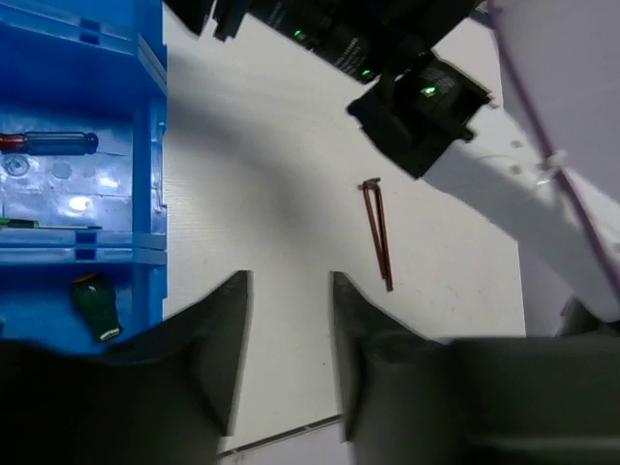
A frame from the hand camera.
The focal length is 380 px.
Relative to the camera, the bin located at <146, 116> sits at a depth of 0.344 m.
The blue-handled screwdriver located at <53, 143> lies at a distance from point <82, 294> of about 0.136 m.
Measured in 3D, the distance from point <330, 397> to the bin located at <146, 116> is 0.386 m.
